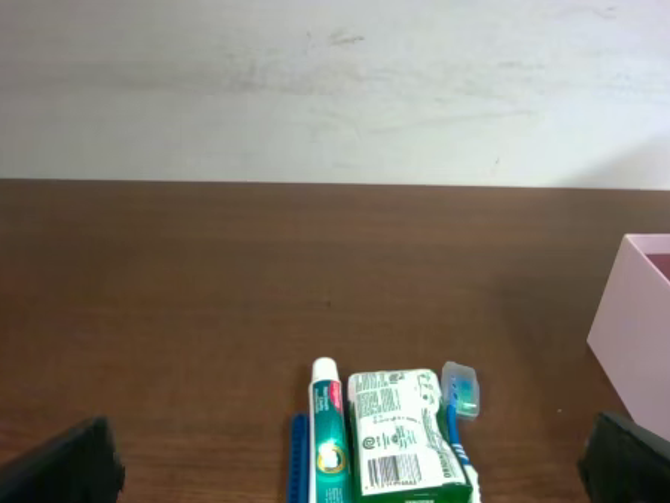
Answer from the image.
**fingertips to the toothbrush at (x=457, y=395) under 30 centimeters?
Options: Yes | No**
Yes

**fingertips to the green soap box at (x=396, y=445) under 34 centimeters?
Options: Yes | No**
Yes

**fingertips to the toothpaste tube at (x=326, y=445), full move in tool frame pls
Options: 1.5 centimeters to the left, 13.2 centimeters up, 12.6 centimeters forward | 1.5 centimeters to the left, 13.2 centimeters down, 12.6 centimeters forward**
1.5 centimeters to the left, 13.2 centimeters down, 12.6 centimeters forward

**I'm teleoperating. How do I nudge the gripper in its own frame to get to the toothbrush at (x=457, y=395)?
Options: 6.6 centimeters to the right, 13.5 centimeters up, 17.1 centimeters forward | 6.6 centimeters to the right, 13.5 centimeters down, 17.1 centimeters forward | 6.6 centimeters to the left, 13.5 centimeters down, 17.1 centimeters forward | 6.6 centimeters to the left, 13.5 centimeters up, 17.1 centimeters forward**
6.6 centimeters to the right, 13.5 centimeters down, 17.1 centimeters forward

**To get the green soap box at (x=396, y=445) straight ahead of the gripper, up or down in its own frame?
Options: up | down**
down

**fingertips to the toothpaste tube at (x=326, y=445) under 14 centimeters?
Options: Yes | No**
No

